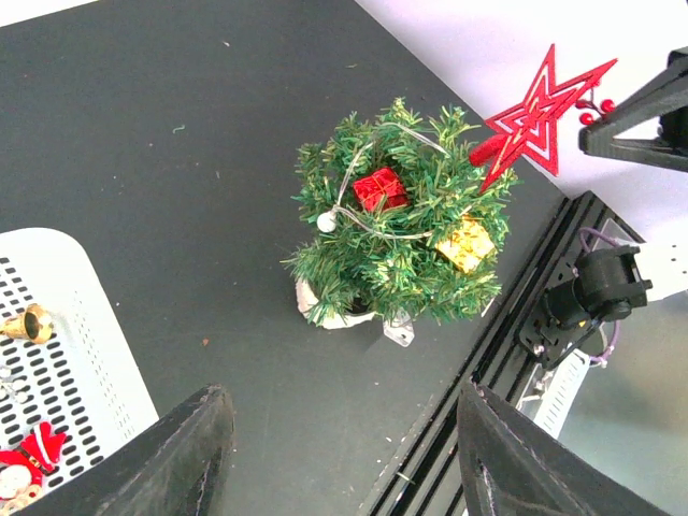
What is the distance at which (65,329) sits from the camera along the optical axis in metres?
0.399

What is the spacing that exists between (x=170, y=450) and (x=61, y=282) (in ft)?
1.213

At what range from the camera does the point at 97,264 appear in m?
0.443

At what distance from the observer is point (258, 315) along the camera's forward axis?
1.584 ft

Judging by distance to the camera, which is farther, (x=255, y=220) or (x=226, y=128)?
(x=226, y=128)

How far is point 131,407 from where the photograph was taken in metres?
0.316

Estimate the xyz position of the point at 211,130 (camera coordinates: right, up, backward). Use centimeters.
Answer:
(-18.0, 17.4, -56.3)

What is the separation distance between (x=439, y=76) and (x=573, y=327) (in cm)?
55.9

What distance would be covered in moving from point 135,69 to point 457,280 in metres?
0.518

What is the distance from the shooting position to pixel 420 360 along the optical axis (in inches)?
21.03

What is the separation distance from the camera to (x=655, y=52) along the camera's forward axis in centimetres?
63.2

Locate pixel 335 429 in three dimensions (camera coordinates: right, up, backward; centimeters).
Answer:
(-1.0, -18.4, -46.0)

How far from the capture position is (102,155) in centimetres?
49.5

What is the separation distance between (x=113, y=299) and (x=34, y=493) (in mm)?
177

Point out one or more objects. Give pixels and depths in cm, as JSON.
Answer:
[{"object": "gold bell", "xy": [27, 321], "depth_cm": 36.9}, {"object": "basket", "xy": [75, 332], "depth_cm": 39.3}, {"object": "red gift box", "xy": [380, 189], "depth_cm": 31.9}]

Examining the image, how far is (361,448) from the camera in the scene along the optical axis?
462mm

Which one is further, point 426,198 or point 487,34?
point 487,34

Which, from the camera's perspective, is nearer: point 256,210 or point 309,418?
point 309,418
